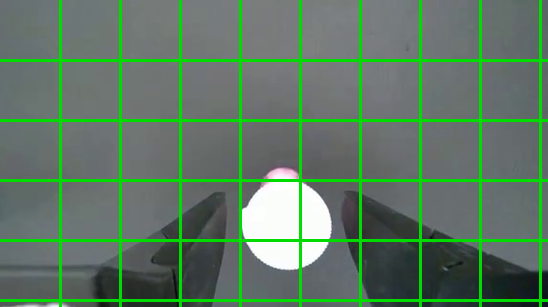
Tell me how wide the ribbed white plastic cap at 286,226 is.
That'd be about 27 millimeters.
